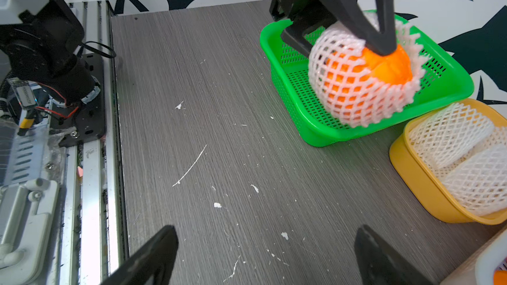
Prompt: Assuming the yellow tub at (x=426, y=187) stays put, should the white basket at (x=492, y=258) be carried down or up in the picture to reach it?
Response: Up.

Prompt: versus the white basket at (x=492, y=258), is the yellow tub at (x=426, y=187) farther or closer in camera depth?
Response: Farther.

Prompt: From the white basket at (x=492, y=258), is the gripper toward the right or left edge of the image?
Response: Left.

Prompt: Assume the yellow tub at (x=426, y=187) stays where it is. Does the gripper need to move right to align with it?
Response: Yes.

